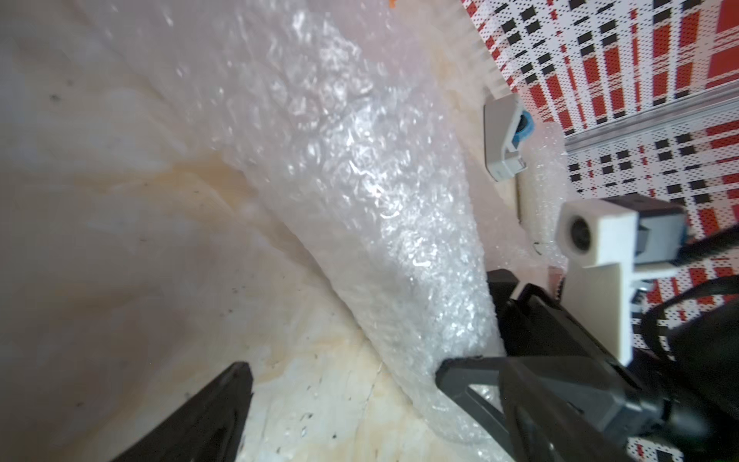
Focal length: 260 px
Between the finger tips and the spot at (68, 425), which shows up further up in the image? the finger tips
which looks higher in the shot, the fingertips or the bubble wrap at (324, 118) the bubble wrap at (324, 118)
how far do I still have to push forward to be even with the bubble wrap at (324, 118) 0.034m
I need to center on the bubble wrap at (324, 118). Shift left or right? left
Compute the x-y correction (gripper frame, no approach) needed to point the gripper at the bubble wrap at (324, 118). 0.016m left / 0.079m up
